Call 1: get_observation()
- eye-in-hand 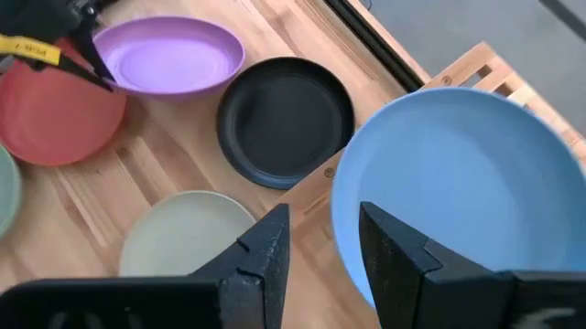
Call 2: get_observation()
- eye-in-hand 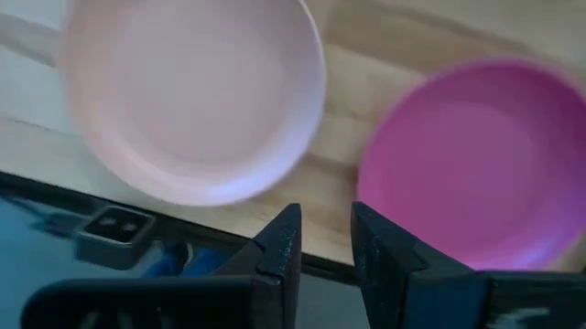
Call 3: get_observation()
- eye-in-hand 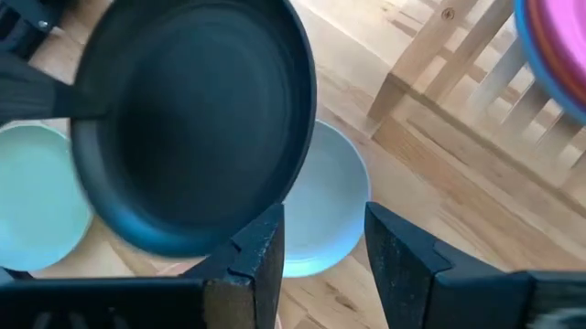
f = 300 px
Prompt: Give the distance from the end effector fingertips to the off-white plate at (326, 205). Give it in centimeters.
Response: roughly 27.3cm

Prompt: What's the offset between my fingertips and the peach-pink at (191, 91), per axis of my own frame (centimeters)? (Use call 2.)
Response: left 9.9cm; up 2.6cm; forward 15.5cm

